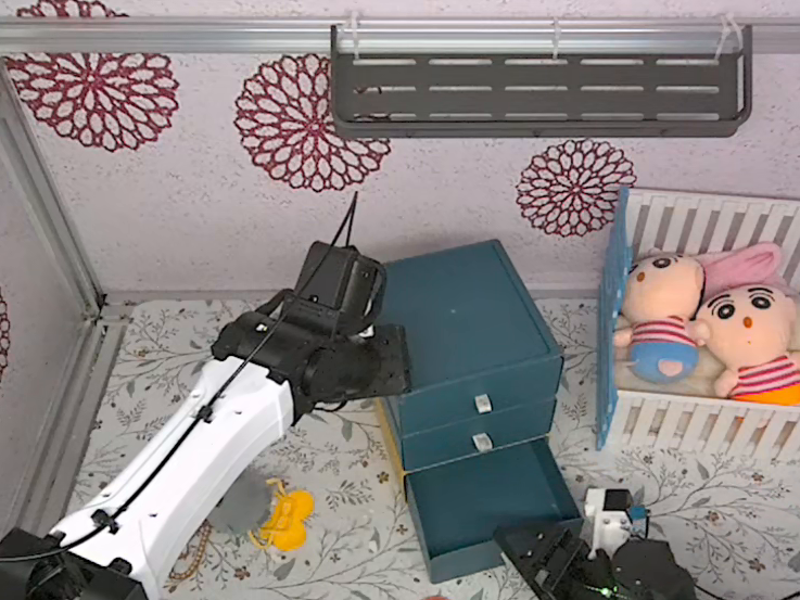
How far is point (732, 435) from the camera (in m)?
1.026
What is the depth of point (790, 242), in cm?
109.8
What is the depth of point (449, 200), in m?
1.167
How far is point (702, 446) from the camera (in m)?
1.055
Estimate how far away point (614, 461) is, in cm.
105.5
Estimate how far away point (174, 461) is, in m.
0.513
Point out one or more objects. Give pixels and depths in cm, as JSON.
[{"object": "teal drawer cabinet", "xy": [470, 437], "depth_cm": 94.0}, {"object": "plush doll blue outfit", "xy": [662, 292], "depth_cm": 104.6}, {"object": "yellow flower toy", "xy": [287, 528], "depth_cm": 98.9}, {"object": "grey plush keychain", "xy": [245, 508], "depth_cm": 94.5}, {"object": "plush doll striped shirt", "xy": [749, 330], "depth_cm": 99.8}]
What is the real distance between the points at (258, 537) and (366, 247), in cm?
47.0
